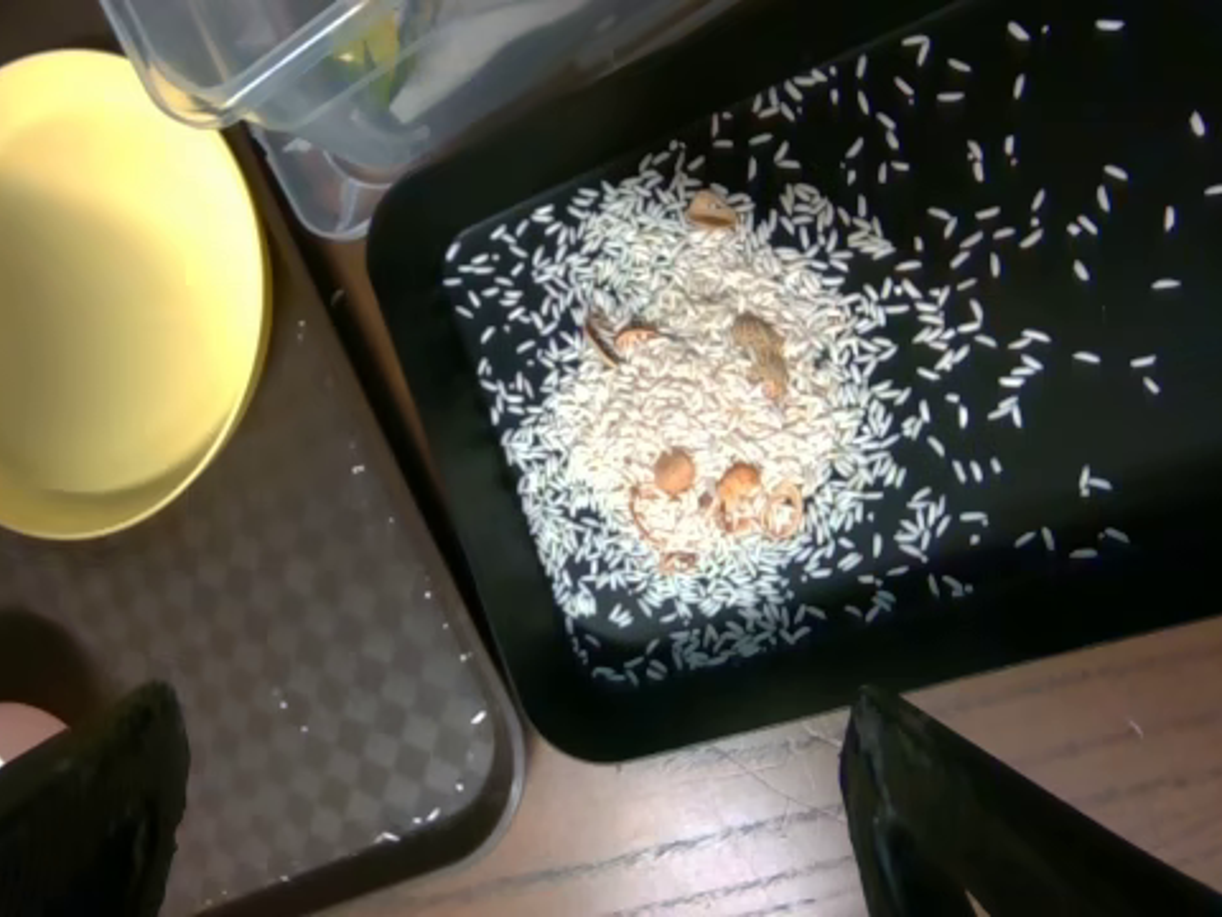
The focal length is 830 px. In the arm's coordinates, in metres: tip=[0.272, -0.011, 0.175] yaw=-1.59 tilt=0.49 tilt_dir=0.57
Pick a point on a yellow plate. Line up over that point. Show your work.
Yellow plate: pixel (72, 263)
Spot straight below the gripper: (669, 550)
Offset right in the picture ≈ -0.238 m
Offset up in the picture ≈ 0.107 m
Picture right, in the arm's axes = (cos(yaw), sin(yaw)) = (cos(-1.59), sin(-1.59)) = (-0.019, -1.000)
Picture up, in the arm's axes = (-sin(yaw), cos(yaw)) = (1.000, -0.019)
Move = offset right × picture right + offset up × picture up = -0.238 × (-0.019, -1.000) + 0.107 × (1.000, -0.019) = (0.112, 0.236) m
Goal = tip + move = (0.272, -0.011) + (0.112, 0.236) = (0.384, 0.225) m
Distance to move = √(0.112² + 0.236²) = 0.261 m
Lined up before the move (within 0.02 m)? 0.261 ≥ 0.02, so no
